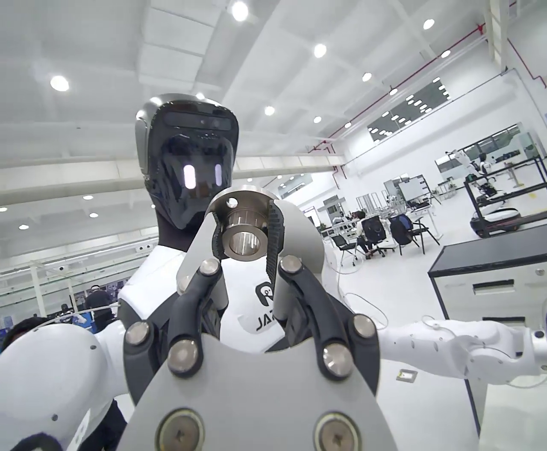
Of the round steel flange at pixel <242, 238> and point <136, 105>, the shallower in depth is the round steel flange at pixel <242, 238>.
